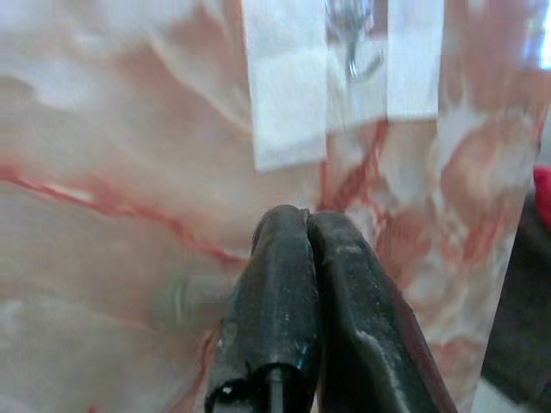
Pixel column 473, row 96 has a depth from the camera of 18.4 centimetres.
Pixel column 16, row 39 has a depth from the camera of 9.2 centimetres.
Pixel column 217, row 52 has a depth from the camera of 11.6 centimetres.
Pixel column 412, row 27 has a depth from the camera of 14.9 centimetres.
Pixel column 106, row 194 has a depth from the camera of 11.5 centimetres.
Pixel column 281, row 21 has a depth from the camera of 12.1 centimetres.
